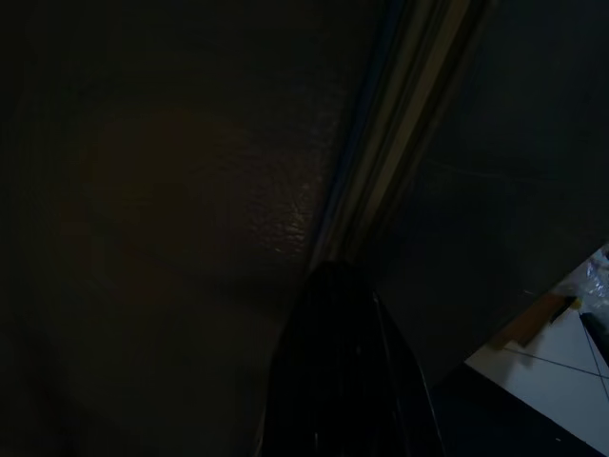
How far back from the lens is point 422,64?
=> about 7.4 cm
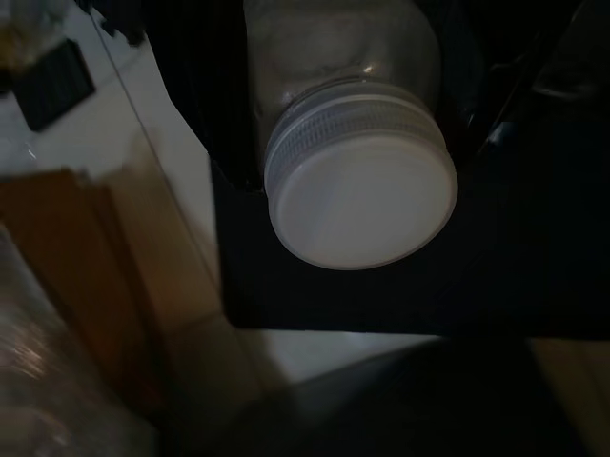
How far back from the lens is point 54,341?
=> about 53.8 cm
